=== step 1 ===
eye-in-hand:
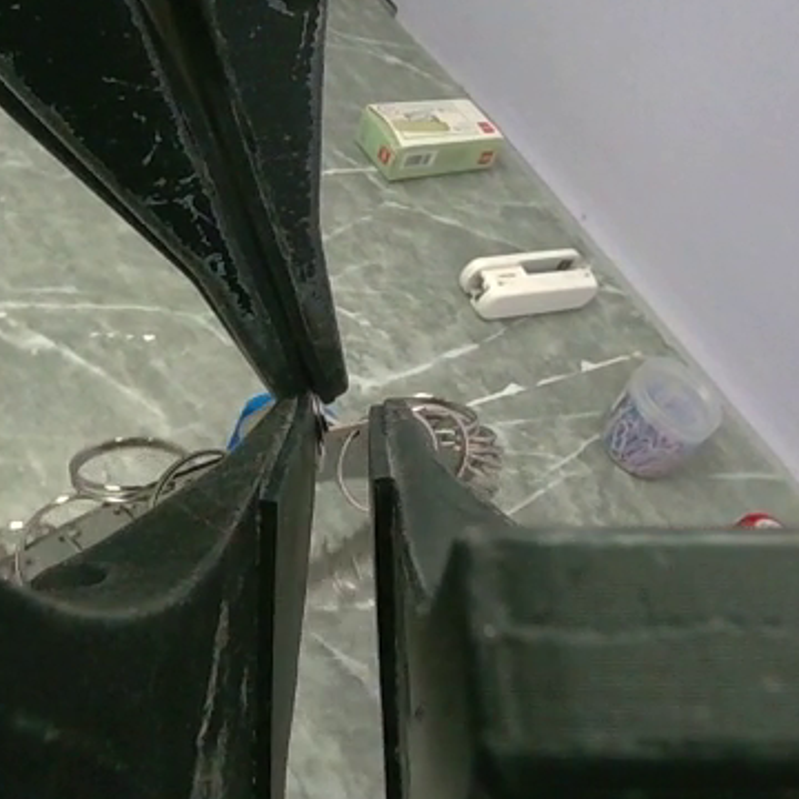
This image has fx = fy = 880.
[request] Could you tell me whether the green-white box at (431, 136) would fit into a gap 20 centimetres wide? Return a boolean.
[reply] True
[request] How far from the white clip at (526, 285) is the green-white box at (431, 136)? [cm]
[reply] 15.3
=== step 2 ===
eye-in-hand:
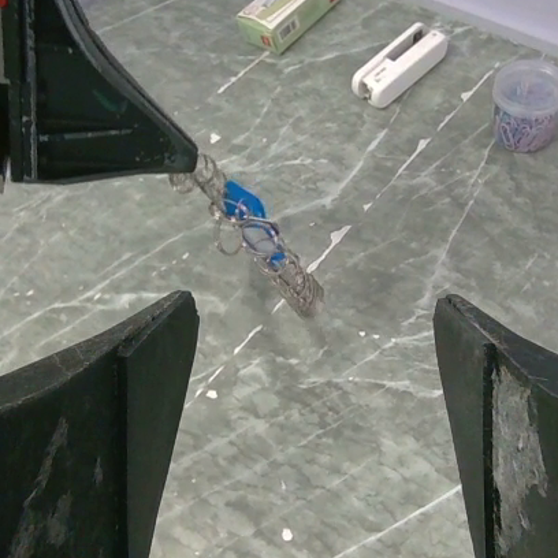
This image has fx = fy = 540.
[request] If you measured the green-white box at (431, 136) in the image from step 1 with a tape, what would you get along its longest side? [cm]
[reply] 11.8
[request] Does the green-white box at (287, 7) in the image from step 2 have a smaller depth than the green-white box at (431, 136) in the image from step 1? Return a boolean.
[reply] True
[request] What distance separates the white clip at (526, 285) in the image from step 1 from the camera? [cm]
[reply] 61.7
